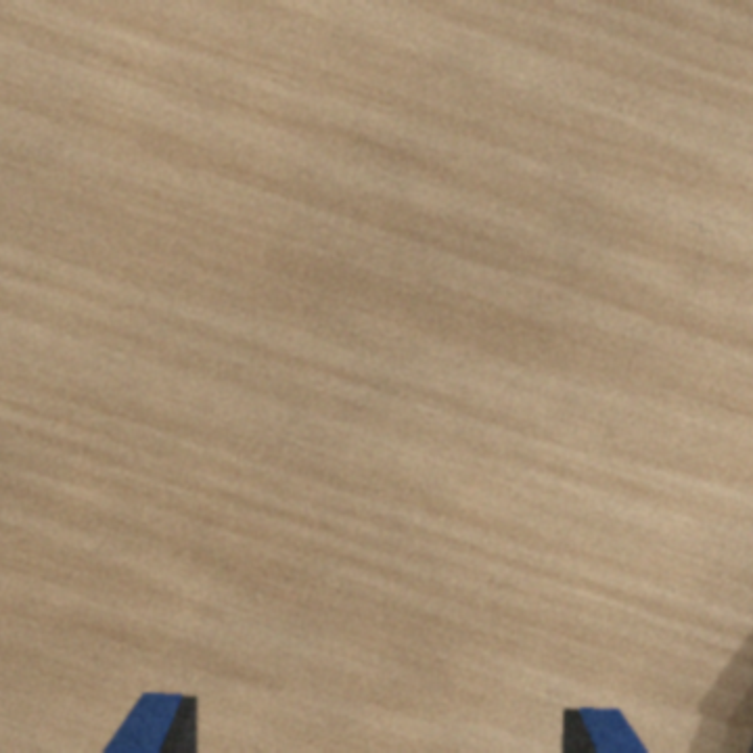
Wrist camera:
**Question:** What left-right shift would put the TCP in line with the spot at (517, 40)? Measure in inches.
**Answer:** Maybe 1.2 in right.

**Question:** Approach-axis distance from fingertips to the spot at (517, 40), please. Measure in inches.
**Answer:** Estimated 4.2 in.

